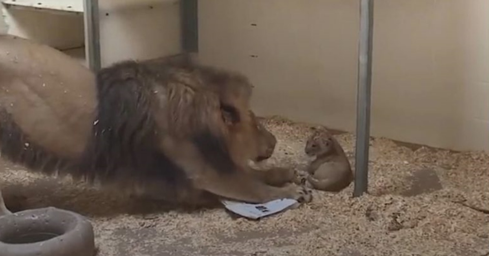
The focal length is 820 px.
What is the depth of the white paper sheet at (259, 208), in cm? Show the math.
Edges: (221, 202), (297, 201)
Physical size ≈ 26.3 cm
Size in the image = sqrt((297 - 221)^2 + (202 - 201)^2) = 76 px
Distance = focal length * physical size / size in the image = 820 * 26.3 / 76 = 283.8 cm
